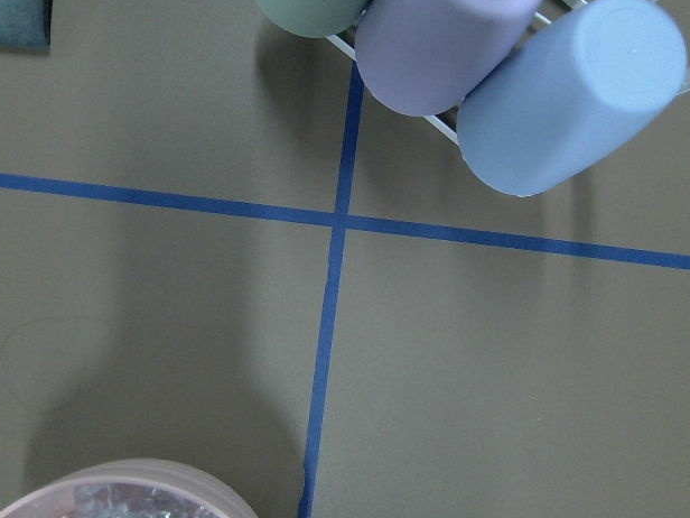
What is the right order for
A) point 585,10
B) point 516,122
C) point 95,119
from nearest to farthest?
point 585,10, point 516,122, point 95,119

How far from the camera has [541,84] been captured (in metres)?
0.233

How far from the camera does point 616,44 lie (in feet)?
0.701

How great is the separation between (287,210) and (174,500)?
210 millimetres

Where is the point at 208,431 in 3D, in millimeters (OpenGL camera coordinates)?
(-99, -125, -375)

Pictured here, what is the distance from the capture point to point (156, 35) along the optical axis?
0.361 meters

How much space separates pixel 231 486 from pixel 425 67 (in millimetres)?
312

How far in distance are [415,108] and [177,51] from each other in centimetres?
17.9

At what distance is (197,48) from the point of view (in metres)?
0.362

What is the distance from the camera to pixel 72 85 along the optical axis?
360 millimetres

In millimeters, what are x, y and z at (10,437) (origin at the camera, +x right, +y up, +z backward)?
(-240, -129, -370)

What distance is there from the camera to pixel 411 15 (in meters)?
0.234

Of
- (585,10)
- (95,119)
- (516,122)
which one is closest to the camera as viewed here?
(585,10)

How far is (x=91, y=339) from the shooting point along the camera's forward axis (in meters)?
0.369

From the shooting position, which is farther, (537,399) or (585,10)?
(537,399)

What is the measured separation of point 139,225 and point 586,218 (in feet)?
1.056

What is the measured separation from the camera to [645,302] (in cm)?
38.3

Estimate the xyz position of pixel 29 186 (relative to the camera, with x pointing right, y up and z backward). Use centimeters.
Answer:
(-22.2, 5.1, -36.2)

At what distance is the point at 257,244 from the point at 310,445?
0.497ft

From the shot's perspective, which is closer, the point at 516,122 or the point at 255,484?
the point at 516,122

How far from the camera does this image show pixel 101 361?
0.370 metres

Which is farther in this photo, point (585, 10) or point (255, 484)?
point (255, 484)

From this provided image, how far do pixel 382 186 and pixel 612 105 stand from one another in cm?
17.8
